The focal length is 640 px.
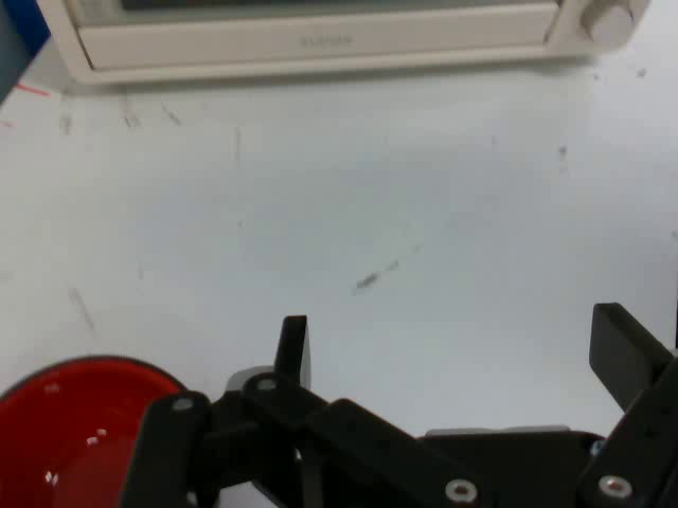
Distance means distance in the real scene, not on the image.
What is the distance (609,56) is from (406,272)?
0.329 metres

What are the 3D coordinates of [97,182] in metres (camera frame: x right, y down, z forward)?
(-0.207, -0.061, 0.552)

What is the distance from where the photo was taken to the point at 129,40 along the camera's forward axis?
540 millimetres

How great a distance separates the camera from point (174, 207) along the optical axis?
543 mm

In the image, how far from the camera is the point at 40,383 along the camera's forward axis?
38.8 centimetres

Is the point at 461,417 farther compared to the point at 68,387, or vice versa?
the point at 461,417

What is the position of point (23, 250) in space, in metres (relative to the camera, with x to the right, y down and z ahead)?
(-0.252, -0.002, 0.517)

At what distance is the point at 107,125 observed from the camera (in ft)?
1.911

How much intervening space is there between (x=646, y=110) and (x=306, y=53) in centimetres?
32.7

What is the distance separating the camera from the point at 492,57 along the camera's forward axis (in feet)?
1.964

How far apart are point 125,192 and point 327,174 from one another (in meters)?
0.174

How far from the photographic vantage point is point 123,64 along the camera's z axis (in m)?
0.565

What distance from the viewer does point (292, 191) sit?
0.557 meters

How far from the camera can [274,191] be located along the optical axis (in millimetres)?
556

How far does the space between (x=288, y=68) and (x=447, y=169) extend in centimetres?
17.0

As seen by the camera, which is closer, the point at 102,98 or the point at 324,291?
the point at 324,291

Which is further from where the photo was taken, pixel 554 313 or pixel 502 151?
pixel 502 151
